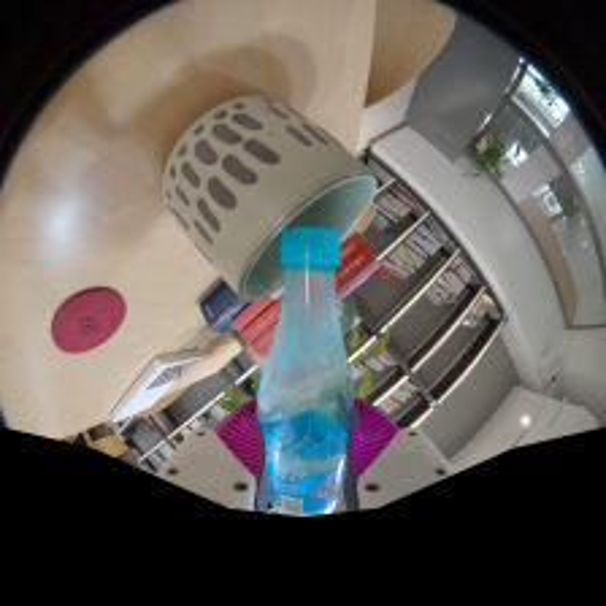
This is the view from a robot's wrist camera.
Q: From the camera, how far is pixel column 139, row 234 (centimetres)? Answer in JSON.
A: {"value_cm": 13.1}
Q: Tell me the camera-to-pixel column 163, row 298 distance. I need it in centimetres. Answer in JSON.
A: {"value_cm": 22.4}
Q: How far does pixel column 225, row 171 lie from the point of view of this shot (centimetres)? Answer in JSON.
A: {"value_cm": 7.8}
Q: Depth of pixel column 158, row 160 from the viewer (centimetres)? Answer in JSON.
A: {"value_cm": 9.7}
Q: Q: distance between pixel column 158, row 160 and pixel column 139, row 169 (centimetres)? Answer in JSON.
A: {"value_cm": 1.3}
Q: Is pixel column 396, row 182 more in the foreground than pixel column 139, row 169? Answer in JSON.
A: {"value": false}
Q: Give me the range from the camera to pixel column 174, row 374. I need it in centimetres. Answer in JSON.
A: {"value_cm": 41.5}
